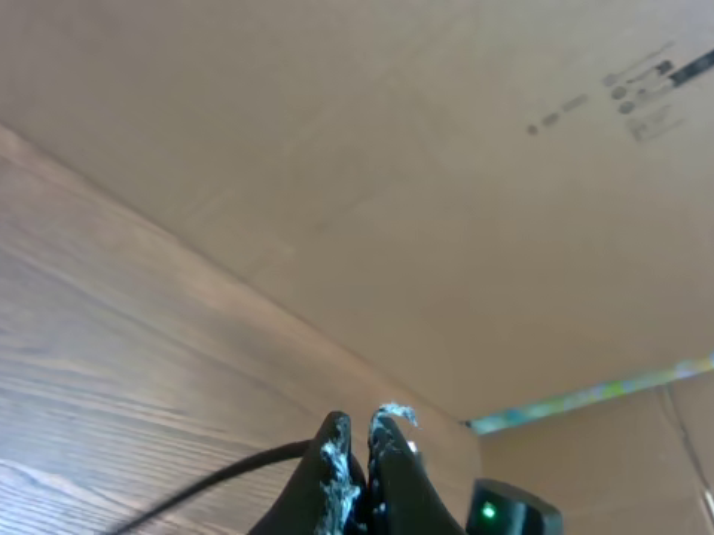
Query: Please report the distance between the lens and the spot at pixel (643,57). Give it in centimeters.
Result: 53.2
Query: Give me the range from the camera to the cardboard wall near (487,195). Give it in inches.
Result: 27.0
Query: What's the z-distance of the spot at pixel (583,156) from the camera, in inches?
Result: 24.8
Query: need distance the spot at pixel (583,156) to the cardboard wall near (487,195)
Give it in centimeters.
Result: 13.4
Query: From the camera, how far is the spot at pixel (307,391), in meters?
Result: 0.842
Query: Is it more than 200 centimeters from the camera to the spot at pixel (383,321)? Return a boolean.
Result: False
